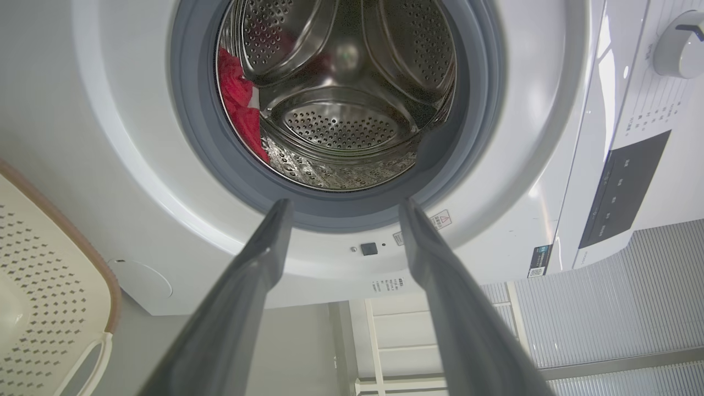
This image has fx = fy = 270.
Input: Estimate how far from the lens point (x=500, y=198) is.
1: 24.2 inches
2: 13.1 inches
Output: 2
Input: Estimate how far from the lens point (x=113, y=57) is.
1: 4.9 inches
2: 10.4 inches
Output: 2
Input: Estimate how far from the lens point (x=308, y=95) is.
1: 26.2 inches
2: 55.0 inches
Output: 1
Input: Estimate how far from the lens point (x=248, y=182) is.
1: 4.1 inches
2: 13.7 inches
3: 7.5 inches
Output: 2
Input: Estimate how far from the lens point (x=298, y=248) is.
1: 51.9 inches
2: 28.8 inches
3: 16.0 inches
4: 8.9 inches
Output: 3
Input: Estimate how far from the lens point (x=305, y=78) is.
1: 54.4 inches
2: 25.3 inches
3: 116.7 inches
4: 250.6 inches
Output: 2
